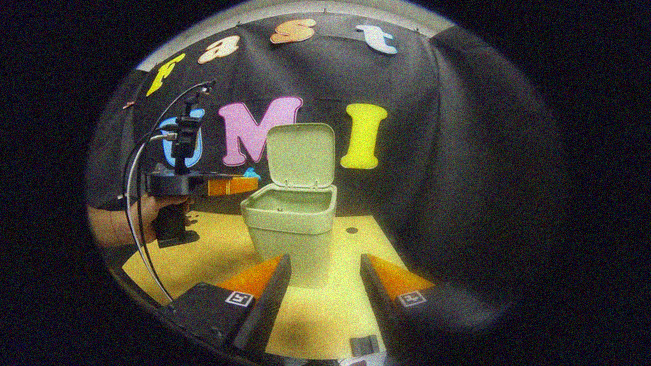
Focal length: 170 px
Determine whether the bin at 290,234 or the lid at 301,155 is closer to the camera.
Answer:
the bin
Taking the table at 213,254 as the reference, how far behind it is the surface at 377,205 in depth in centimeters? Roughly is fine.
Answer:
around 31 cm
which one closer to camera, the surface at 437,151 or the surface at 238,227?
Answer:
the surface at 437,151
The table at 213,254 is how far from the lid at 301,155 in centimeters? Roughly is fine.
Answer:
around 53 cm
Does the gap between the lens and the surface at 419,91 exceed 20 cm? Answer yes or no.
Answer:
yes
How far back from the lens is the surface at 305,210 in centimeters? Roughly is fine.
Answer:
around 52 cm
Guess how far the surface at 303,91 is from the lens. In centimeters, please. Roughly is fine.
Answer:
around 50 cm
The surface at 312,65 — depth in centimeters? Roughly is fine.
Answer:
around 45 cm
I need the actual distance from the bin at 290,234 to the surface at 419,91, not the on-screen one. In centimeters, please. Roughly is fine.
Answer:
around 76 cm
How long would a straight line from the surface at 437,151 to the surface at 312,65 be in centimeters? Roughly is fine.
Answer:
around 65 cm
